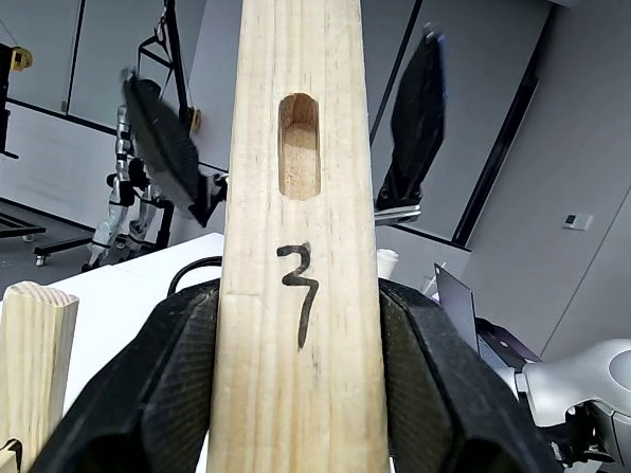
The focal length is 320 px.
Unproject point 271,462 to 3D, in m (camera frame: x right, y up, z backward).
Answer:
(-0.009, -0.048, -0.064)

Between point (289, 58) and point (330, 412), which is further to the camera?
point (289, 58)

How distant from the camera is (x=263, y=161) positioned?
0.092 meters

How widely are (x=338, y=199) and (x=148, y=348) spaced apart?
0.186 ft

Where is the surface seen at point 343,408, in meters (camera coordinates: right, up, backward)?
(0.006, -0.038, -0.068)

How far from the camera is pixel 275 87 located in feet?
0.333

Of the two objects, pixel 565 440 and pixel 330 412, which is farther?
pixel 565 440

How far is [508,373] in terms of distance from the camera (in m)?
0.323

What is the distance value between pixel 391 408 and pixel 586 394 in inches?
12.10

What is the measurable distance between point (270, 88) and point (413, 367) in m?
0.087

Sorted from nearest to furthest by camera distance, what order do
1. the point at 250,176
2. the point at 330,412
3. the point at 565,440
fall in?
the point at 330,412
the point at 250,176
the point at 565,440

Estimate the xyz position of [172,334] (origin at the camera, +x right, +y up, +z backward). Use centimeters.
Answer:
(-2.8, -1.9, -6.1)

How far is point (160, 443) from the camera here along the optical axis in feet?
0.167

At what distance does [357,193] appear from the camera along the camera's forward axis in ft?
0.290

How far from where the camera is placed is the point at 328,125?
9.7 centimetres

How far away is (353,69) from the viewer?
4.13 inches

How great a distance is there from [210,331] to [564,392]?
34.3cm

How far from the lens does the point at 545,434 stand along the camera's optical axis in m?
0.279

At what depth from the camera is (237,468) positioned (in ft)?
0.210

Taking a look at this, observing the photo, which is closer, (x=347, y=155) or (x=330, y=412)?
(x=330, y=412)

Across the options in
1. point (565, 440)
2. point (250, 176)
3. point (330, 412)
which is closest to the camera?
point (330, 412)

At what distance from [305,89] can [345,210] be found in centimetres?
4.2
